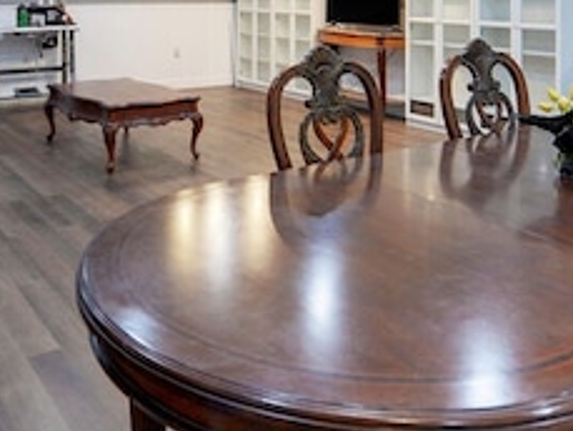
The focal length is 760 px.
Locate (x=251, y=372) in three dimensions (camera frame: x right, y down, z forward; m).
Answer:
(-0.05, 0.20, 1.05)

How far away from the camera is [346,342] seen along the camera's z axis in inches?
44.6

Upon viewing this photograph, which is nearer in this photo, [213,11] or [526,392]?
[526,392]

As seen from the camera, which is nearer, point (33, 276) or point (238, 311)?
point (238, 311)

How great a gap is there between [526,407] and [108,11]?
837cm

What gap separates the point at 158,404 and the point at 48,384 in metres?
1.54

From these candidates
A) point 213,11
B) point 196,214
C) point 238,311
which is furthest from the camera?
point 213,11

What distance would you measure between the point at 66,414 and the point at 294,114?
5.51 meters

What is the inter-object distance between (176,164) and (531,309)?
441cm

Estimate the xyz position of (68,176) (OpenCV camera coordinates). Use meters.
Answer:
(-1.47, -0.27, 5.08)

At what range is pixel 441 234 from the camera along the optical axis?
162 centimetres

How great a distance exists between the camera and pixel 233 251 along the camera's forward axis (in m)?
1.49

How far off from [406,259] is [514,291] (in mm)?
221

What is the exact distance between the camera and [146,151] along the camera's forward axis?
5.88m

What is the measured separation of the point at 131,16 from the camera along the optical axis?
8772mm

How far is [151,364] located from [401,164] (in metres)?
1.33

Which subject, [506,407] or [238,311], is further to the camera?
[238,311]

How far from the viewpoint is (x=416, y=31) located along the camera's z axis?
7053 millimetres

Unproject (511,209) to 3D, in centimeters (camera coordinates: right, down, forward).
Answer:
(52, -2, 181)

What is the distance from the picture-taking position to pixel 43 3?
8012 mm

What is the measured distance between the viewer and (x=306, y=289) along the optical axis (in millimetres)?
1315

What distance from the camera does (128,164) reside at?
5.45 m

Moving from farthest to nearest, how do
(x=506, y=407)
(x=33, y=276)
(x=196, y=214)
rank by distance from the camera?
(x=33, y=276) > (x=196, y=214) > (x=506, y=407)
